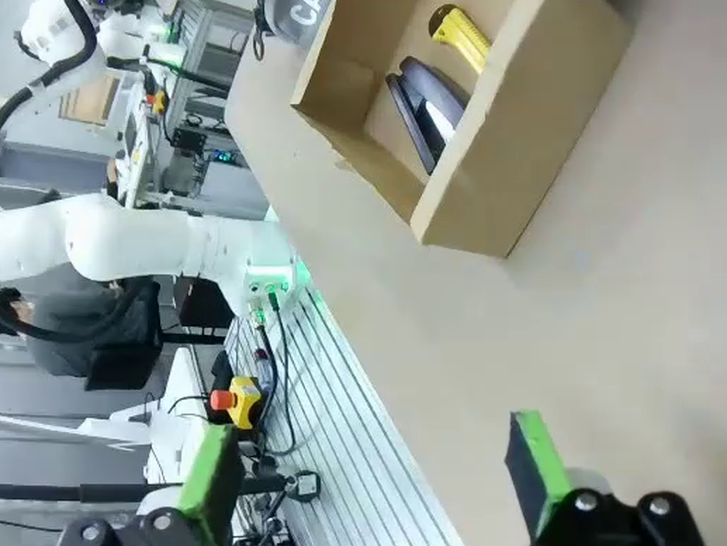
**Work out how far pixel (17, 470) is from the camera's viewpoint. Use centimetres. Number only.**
241.3

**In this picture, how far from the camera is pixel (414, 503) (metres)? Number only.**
0.574

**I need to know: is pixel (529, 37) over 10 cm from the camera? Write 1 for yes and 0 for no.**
1

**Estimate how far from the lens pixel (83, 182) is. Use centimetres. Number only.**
493.2

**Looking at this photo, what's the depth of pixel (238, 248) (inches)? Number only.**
32.5

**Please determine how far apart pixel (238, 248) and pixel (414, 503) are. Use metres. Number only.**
0.490

